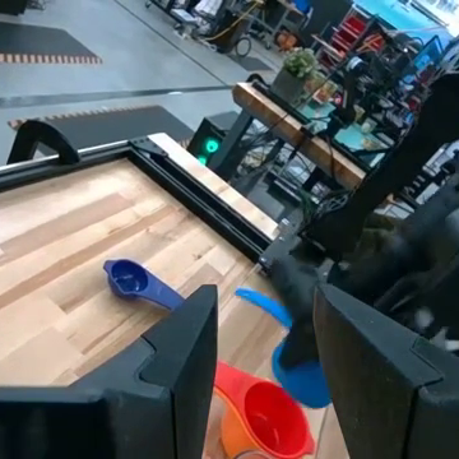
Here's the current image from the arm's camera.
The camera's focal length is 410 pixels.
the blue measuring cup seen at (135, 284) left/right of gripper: left
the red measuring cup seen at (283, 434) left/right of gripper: right
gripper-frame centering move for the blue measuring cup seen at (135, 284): left: 13 centimetres and down: 18 centimetres
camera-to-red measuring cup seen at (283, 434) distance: 43 centimetres
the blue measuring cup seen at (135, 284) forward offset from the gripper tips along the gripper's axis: 36 centimetres
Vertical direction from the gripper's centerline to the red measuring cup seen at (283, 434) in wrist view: down
